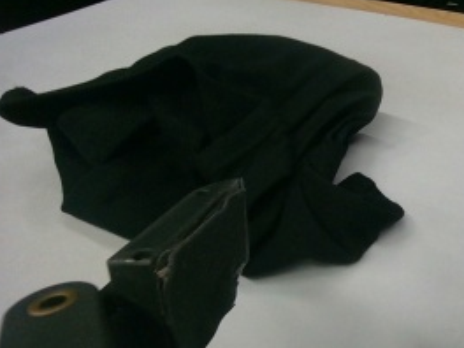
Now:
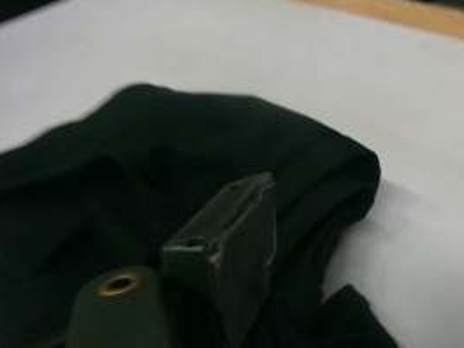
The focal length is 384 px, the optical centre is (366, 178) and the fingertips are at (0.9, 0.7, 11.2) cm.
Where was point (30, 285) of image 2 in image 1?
[100, 170]
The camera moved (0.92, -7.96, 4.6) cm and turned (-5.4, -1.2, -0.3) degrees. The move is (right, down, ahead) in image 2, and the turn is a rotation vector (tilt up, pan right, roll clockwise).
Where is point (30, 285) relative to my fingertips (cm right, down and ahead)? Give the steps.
In image 1: (100, 170)
Lens distortion: small
With the camera's turn undone = (100, 170) rotated by (5.4, 1.2, 0.3) degrees = (110, 133)
Disparity in y = 133 - 285 = -152 px
Pixels from centre = 133 - 178 = -45 px
Depth = (focal length * move down - pixels from centre * move ahead) / disparity = (384 * (-7.96) - (-45) * 4.6) / (-152) = (-3056.64 - (-207)) / (-152) = -2849.64 / (-152) = 18.7 cm
Right of the camera ≈ -16.5 cm
Down from the camera ≈ 5.3 cm
Offset = (right, down, depth) - fingertips = (-16.5, 5.3, 18.7) - (0.9, 0.7, 11.2) = (-17.4, 4.6, 7.5) cm
If I closed now, would that point be between the fingertips? no
